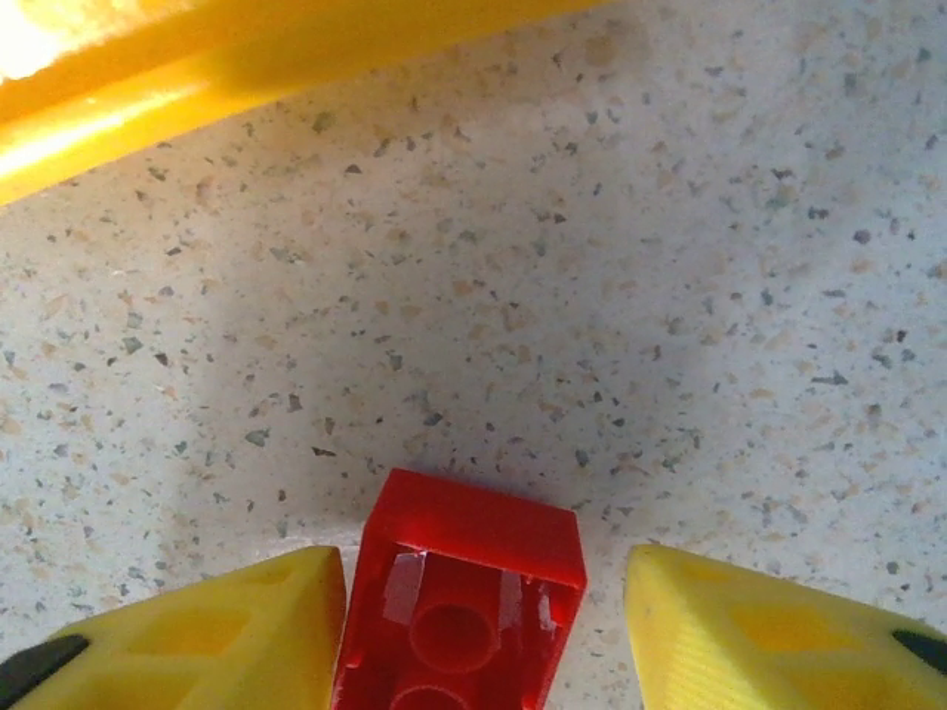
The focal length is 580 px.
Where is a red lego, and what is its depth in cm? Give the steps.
Pixel: (468, 587)
Endpoints: (354, 586), (570, 628)
Apparent size = sqrt((570 - 354)^2 + (628 - 586)^2) = 220 px
Actual size: about 3.3 cm
Depth = focal length * actual size / apparent size = 580 * 3.3 / 220 = 8.7 cm
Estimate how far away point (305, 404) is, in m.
0.100
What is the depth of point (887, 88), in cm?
8.1
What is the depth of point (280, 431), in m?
0.102
